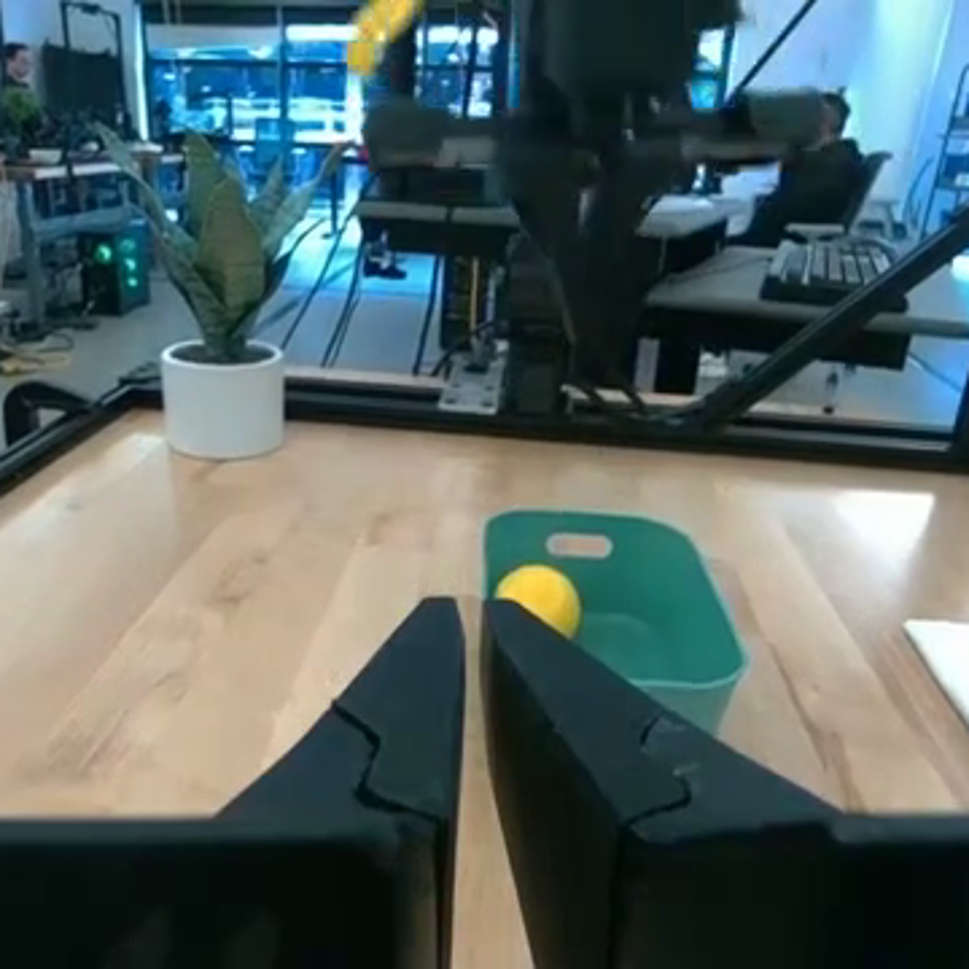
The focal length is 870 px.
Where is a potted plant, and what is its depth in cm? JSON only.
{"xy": [224, 251], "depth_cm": 62.5}
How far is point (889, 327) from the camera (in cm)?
93.7
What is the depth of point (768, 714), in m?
0.394
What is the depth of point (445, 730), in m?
0.071
